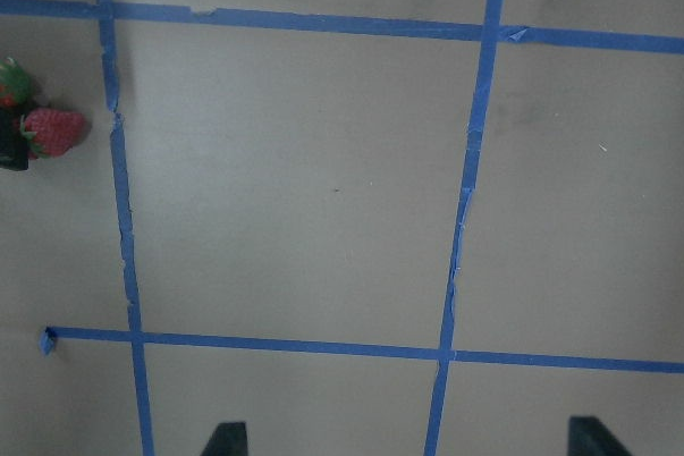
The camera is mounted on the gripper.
The gap from the gripper tips to the strawberry located at (x=51, y=132) is around 12.0 inches.
